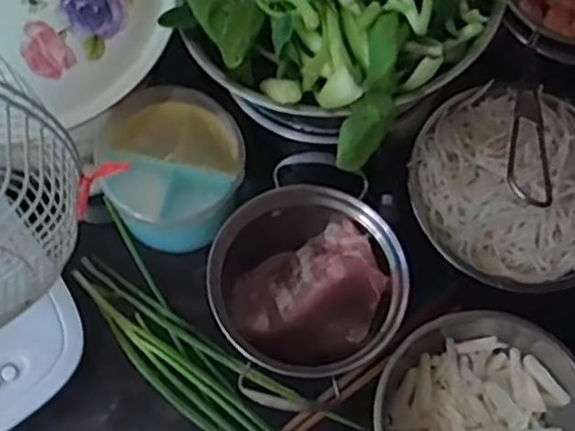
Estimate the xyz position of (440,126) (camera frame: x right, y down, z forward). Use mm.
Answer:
(133, -75, 631)

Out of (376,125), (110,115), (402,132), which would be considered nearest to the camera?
(376,125)

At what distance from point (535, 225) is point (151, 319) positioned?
34.4 cm

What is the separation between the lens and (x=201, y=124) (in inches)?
24.50

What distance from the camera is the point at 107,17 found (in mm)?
541

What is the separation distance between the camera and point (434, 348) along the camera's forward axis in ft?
1.97

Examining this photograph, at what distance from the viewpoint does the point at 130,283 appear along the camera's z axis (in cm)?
62.1

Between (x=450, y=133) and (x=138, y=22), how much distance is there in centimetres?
28.2

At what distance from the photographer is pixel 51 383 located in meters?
0.56

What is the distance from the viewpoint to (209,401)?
1.917 feet

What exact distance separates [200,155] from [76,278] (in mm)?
160

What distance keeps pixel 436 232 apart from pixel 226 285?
0.19 meters

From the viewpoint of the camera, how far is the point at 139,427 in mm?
577

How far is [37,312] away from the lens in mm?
556

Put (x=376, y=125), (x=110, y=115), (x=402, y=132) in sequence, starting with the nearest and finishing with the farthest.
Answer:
(x=376, y=125), (x=110, y=115), (x=402, y=132)

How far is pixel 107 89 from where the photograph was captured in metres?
0.54

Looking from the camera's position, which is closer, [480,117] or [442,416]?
[442,416]

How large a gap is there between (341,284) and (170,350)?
0.17 meters

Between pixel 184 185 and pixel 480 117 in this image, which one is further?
pixel 480 117

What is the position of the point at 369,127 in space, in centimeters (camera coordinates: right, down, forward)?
(5.0, -5.2, 44.1)

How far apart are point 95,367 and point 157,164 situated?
18.7cm

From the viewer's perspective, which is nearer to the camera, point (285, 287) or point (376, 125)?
point (376, 125)

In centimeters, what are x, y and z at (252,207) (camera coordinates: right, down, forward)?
(-2.9, -0.5, 55.5)
